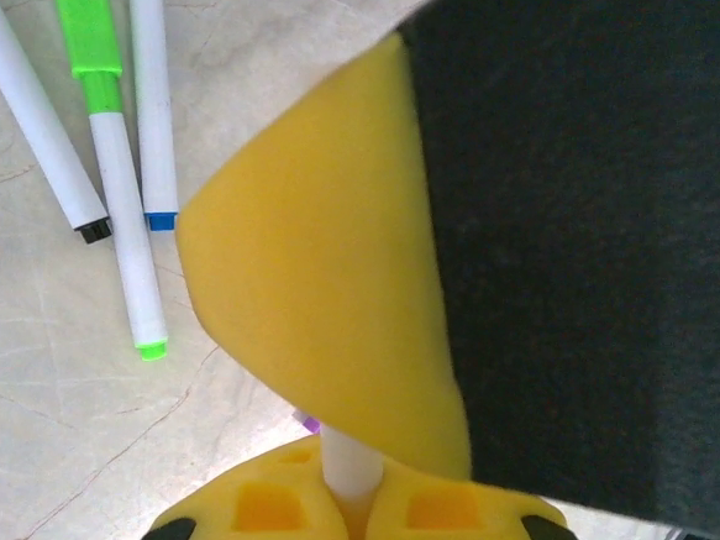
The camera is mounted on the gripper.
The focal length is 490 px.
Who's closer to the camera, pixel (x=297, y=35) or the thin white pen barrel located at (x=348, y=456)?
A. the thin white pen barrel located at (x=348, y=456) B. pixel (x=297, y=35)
A

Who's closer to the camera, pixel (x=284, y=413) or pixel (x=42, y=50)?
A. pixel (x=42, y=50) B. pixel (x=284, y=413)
A

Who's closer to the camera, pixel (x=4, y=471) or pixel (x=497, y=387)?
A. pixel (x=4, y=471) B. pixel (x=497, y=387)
B

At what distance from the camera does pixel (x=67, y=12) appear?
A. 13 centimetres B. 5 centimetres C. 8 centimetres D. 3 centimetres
A

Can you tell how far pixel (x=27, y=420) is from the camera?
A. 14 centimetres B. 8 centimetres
A

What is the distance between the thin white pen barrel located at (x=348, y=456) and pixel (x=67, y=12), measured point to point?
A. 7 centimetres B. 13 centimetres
B

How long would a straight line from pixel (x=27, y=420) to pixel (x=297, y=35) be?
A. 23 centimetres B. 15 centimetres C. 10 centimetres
B

